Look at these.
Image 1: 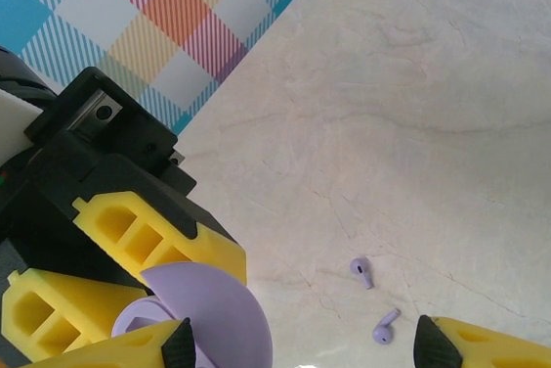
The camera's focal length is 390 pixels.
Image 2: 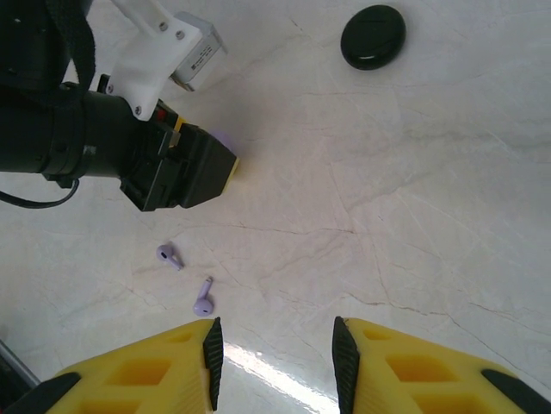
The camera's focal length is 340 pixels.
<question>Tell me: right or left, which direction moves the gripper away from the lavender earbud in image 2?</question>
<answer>right</answer>
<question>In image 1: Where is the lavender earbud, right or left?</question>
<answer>right</answer>
